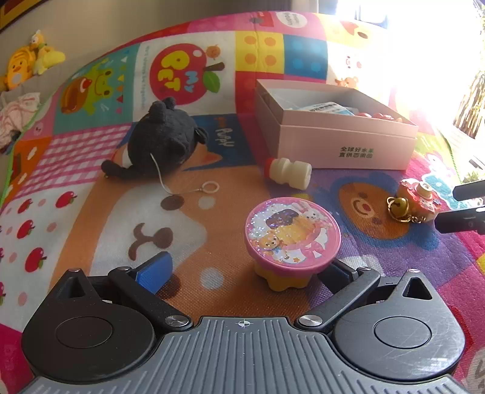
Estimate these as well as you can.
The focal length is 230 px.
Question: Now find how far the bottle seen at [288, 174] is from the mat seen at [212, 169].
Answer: 9.0 cm

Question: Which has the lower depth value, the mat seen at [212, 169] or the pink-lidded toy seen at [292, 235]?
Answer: the pink-lidded toy

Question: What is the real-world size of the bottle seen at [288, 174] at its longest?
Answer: 4.2 cm

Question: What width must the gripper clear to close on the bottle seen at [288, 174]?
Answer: 2.2 cm

